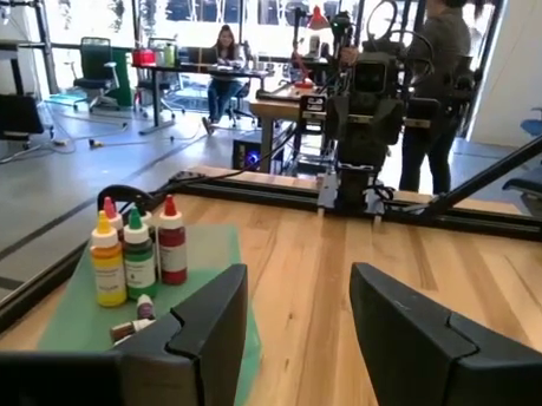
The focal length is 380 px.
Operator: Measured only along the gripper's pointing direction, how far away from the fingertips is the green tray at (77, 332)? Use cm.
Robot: The green tray at (77, 332): 24.7 cm.
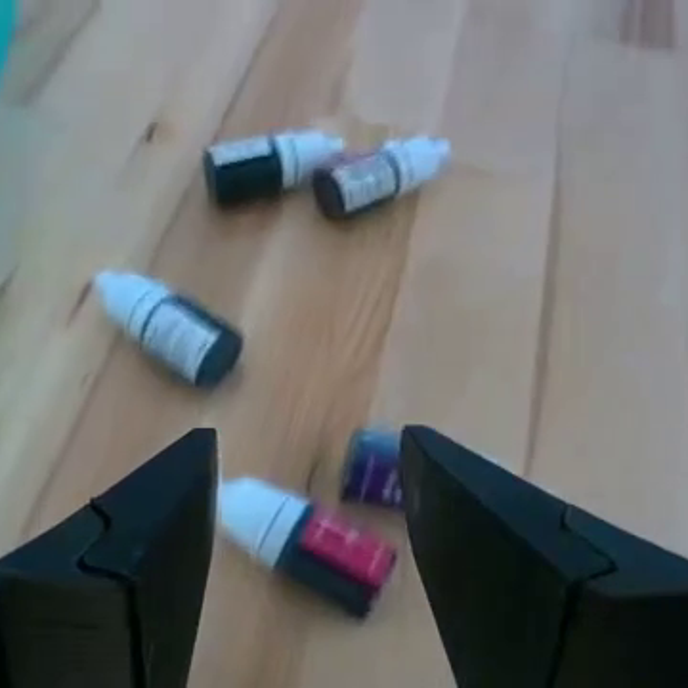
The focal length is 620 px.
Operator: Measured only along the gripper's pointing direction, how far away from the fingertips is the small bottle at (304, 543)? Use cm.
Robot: The small bottle at (304, 543): 2.0 cm.
